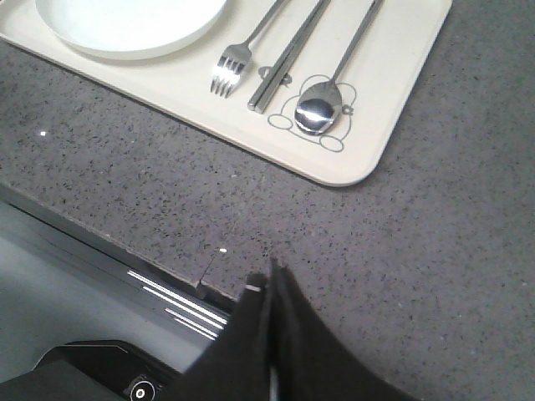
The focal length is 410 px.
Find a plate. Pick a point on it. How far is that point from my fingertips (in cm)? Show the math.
Where the fingertips would meet: pixel (275, 303), depth ≈ 11.7 cm
Plate: pixel (118, 29), depth ≈ 38.4 cm
Forward = object depth − fingertip depth = 38.4 − 11.7 = 26.7 cm
Right of the fingertips ≈ -13.8 cm
Down from the fingertips ≈ -18.1 cm
Total distance = √(forward² + right² + down²) = √(26.7² + (-13.8)² + (-18.1)²) = 35.1 cm
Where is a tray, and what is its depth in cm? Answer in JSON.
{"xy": [171, 83], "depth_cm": 36.0}
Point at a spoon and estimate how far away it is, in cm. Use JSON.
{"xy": [318, 109], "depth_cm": 33.9}
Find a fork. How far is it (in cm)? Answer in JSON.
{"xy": [235, 58], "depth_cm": 36.0}
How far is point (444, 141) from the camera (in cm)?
33.8
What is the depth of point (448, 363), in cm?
26.1
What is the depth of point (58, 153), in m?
0.325
